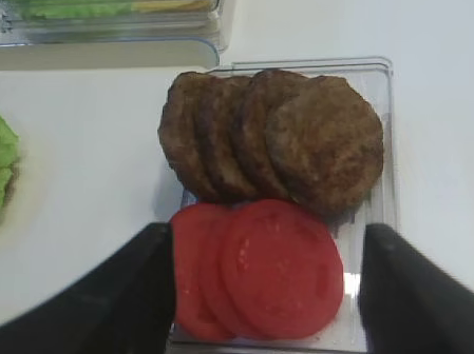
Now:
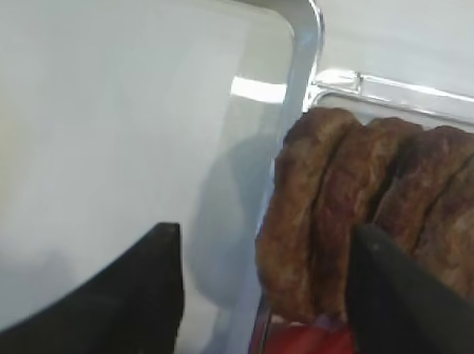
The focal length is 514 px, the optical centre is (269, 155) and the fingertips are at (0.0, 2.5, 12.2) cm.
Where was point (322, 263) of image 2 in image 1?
[202, 143]
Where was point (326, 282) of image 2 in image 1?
[206, 153]
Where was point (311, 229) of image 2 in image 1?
[194, 126]
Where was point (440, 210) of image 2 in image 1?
[274, 106]
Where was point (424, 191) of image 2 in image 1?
[261, 96]
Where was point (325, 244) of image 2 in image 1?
[203, 133]
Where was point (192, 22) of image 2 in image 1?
[149, 82]
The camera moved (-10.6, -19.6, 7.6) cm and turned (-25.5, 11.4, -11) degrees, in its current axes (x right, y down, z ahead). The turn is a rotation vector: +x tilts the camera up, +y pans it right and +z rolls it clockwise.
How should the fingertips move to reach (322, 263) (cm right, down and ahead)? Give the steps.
Same point in image 1: (202, 143)
Lens distortion: small
With the camera's turn undone = (202, 143) rotated by (25.5, -11.4, 11) degrees = (106, -139)
Shift in y = -139 − 263 = -402 px
Pixels from centre = -139 − 155 = -294 px
Depth = (focal length × move down − pixels from centre × move ahead) / shift = (514 × (-19.6) − (-294) × 7.6) / (-402) = (-10074.4 − (-2234.4)) / (-402) = -7840 / (-402) = 19.5 cm
Right of the camera = (x − centre x) × depth / focal length = (322 − 269) × 19.5 / 514 = 2.0 cm
Down from the camera = (y − centre y) × depth / focal length = (263 − 155) × 19.5 / 514 = 4.1 cm
Offset = (right, down, depth) − fingertips = (2.0, 4.1, 19.5) − (0.0, 2.5, 12.2) = (2.0, 1.6, 7.3) cm
Between the fingers? no
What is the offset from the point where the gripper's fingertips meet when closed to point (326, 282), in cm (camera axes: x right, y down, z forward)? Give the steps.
Same point in image 1: (206, 153)
Lens distortion: small
With the camera's turn undone = (206, 153) rotated by (25.5, -11.4, 11) degrees = (109, -124)
Shift in y = -124 − 282 = -406 px
Pixels from centre = -124 − 155 = -279 px
Depth = (focal length × move down − pixels from centre × move ahead) / shift = (514 × (-19.6) − (-279) × 7.6) / (-406) = (-10074.4 − (-2120.4)) / (-406) = -7954 / (-406) = 19.6 cm
Right of the camera = (x − centre x) × depth / focal length = (326 − 269) × 19.6 / 514 = 2.2 cm
Down from the camera = (y − centre y) × depth / focal length = (282 − 155) × 19.6 / 514 = 4.8 cm
Offset = (right, down, depth) − fingertips = (2.2, 4.8, 19.6) − (0.0, 2.5, 12.2) = (2.2, 2.3, 7.4) cm
Between the fingers? no
